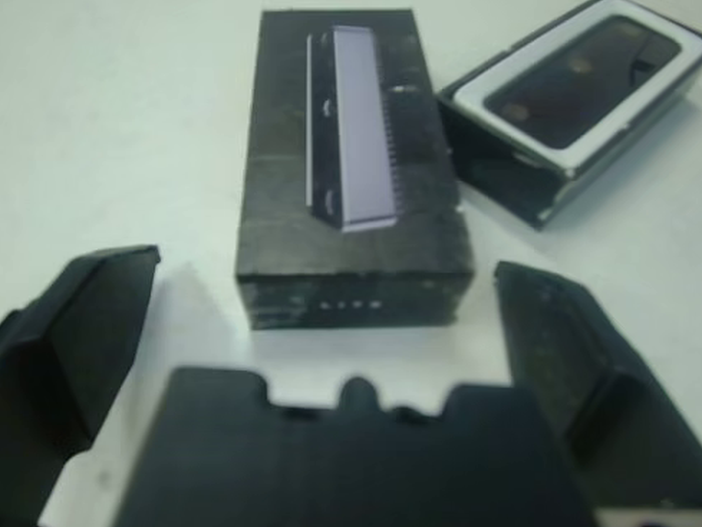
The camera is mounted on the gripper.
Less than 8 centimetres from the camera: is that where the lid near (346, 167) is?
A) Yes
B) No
B
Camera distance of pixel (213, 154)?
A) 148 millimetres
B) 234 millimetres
A
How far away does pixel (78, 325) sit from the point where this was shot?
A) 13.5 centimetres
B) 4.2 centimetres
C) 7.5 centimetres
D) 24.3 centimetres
C
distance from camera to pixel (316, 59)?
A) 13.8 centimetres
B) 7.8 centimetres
A
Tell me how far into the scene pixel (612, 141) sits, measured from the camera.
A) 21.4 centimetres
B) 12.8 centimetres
B
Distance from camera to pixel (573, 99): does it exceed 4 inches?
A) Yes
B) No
A
